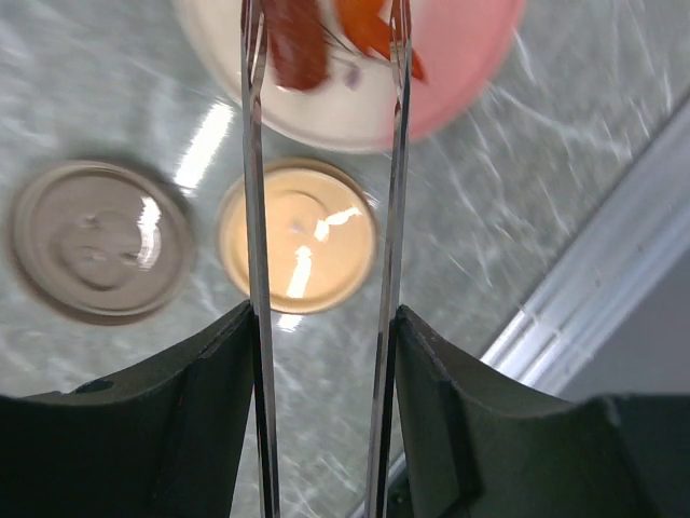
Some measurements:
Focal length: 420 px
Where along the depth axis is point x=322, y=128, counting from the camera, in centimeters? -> The depth is 27.5 centimeters.
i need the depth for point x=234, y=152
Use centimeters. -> 28.2 centimeters, roughly.
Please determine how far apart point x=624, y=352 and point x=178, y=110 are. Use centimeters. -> About 42.2 centimeters, straight-line.
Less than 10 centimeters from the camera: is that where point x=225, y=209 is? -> no
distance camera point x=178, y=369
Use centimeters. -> Looks like 8.6 centimeters.
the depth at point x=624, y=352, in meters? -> It's roughly 0.383 meters from the lens.
